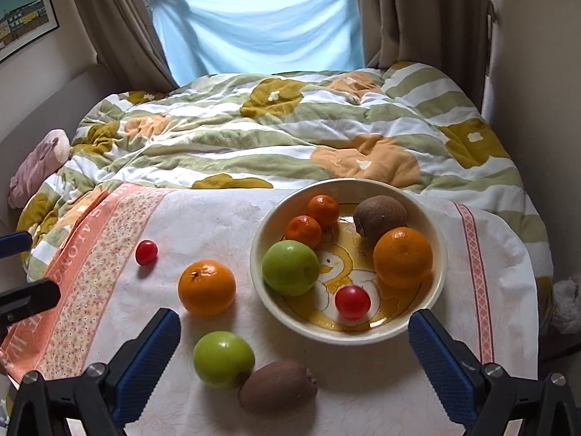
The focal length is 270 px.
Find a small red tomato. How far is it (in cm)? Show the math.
Pixel: (352, 300)
Edge pixels: (339, 311), (366, 292)
Span in pixels = sqrt((366 - 339)^2 + (311 - 292)^2) = 33 px
Real span ≈ 2.9 cm
Distance = focal length * real span / span in pixels = 270 * 2.9 / 33 = 23.7 cm
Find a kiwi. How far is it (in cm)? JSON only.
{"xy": [283, 385], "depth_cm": 19.0}
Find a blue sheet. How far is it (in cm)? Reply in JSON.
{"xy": [288, 20], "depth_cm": 108.9}
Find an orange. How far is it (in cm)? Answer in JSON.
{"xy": [206, 284], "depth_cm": 24.6}
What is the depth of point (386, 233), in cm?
25.3
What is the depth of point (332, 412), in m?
0.198
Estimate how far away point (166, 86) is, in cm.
132.5
